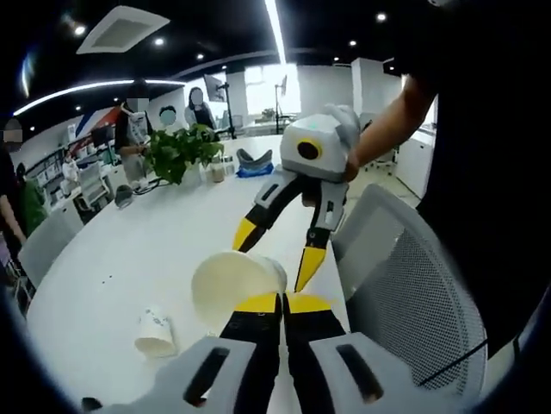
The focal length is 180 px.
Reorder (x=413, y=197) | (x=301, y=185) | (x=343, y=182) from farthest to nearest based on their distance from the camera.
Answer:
(x=413, y=197) > (x=301, y=185) > (x=343, y=182)

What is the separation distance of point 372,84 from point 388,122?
5123 mm

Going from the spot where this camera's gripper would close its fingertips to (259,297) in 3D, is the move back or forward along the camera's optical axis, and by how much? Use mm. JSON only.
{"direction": "back", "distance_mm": 26}

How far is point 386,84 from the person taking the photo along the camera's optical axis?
3554 mm

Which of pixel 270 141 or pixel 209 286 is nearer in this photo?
pixel 209 286

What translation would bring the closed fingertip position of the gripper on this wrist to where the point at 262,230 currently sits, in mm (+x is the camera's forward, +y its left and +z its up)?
(80, 17, 23)

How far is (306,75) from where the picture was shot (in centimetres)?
444.1

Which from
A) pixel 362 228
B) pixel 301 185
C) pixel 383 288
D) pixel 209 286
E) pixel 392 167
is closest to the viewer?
pixel 209 286

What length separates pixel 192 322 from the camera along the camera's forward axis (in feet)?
0.828

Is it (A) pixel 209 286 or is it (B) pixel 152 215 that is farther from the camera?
(B) pixel 152 215

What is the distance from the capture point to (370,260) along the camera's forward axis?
316mm

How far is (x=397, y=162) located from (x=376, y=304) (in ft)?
10.251

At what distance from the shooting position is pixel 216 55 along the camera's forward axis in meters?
3.433

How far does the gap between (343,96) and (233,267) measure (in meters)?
5.987

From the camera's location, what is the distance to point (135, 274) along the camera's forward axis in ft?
1.100

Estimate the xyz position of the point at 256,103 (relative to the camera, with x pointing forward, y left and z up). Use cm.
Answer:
(485.5, 68.2, 312.2)

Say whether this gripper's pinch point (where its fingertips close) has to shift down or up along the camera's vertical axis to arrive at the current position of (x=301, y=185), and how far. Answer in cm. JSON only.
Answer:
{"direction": "up", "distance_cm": 7.7}

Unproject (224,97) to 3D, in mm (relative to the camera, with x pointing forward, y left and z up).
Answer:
(2005, 724, 1420)

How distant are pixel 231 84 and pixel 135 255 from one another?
5849mm

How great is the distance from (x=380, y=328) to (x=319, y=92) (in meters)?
5.833

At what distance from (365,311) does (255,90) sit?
230.78 inches

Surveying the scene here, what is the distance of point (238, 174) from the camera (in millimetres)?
829

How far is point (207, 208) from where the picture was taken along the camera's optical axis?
0.604m

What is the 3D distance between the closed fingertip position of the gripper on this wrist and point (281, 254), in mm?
281

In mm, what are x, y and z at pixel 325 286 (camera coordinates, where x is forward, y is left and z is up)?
(314, -88, -152)

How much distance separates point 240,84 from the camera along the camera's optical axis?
4.628 m

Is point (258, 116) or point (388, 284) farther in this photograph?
point (258, 116)
